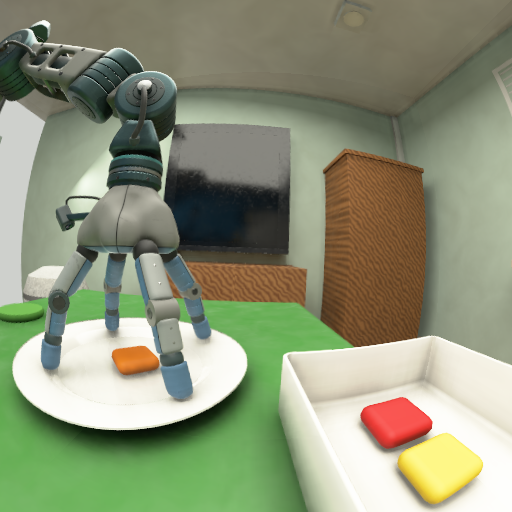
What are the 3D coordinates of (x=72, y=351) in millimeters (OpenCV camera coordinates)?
(-217, 113, 200)

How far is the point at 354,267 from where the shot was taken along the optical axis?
1.59m

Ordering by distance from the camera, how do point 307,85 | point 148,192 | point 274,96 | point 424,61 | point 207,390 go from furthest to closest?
point 274,96
point 307,85
point 424,61
point 148,192
point 207,390

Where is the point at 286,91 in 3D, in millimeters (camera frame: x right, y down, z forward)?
(323, -1742, 2039)

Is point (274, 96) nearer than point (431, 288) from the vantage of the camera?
No

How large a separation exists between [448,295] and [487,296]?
43.5 centimetres

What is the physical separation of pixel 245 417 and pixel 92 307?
43.7 cm

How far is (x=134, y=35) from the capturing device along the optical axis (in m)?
1.10

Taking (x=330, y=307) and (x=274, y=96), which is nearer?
(x=330, y=307)

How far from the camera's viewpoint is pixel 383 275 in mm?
1614

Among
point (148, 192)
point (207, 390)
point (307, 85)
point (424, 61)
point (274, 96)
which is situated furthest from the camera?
point (274, 96)

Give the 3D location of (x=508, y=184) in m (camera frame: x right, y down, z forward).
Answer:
(1.765, -0.500, 0.883)

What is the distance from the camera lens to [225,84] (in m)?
1.95

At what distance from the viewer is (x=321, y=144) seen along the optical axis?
2.09 m

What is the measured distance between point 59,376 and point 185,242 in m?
1.78

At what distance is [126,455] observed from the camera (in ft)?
0.30

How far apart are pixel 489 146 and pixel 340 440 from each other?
7.039 feet

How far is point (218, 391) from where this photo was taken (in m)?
0.16

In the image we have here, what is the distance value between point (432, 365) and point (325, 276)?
192.4 centimetres

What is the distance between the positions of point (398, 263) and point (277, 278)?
99.1 centimetres

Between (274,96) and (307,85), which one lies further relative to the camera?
(274,96)

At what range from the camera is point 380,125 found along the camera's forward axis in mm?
2145

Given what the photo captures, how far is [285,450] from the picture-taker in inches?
4.56
